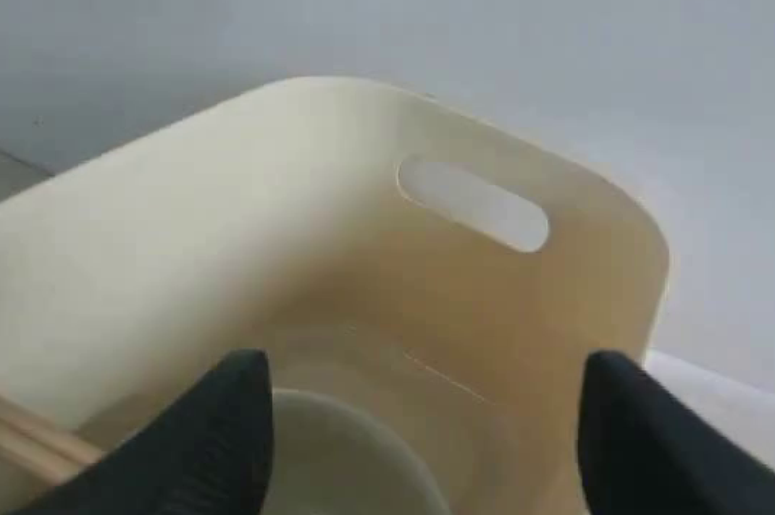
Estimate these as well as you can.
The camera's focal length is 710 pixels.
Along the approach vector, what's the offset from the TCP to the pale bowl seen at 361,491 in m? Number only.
0.114
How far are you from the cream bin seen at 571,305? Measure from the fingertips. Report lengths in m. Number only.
0.193
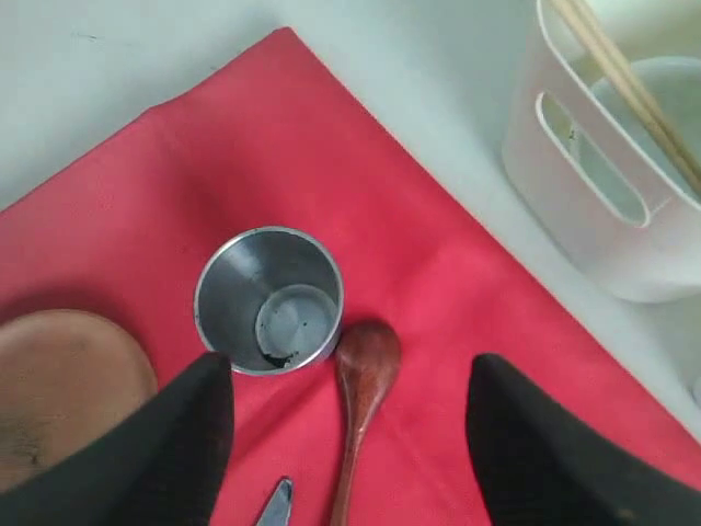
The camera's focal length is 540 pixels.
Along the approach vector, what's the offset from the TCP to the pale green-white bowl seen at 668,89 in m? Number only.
0.242
